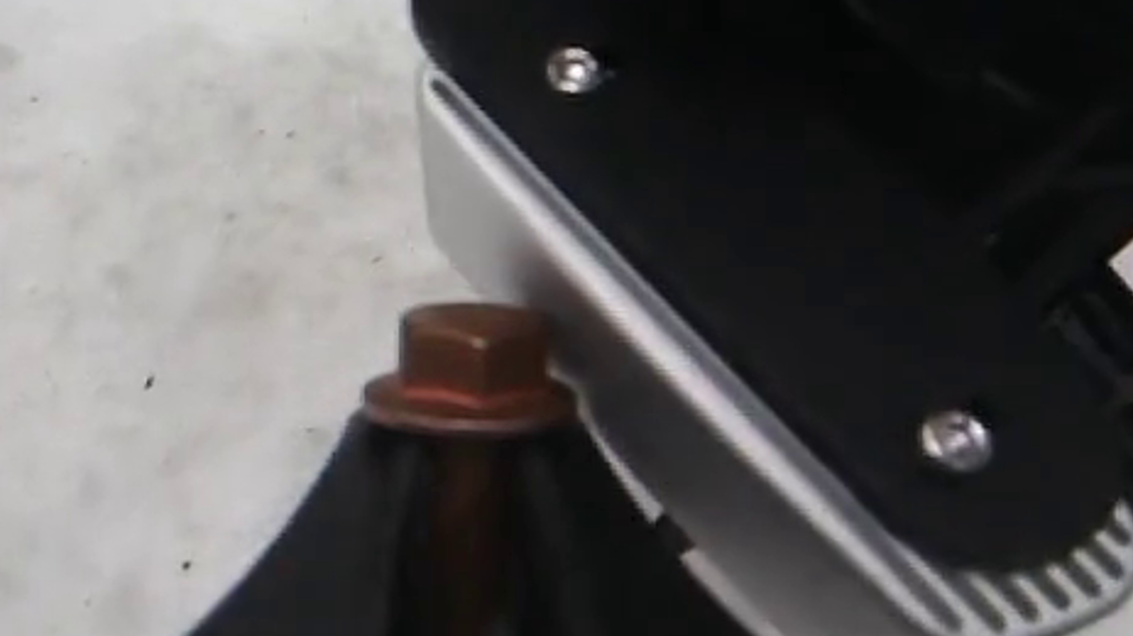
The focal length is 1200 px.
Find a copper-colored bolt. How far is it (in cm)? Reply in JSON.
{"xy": [466, 377], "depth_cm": 11.0}
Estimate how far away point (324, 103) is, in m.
0.371
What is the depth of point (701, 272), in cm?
9.8
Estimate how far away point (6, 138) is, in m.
0.340
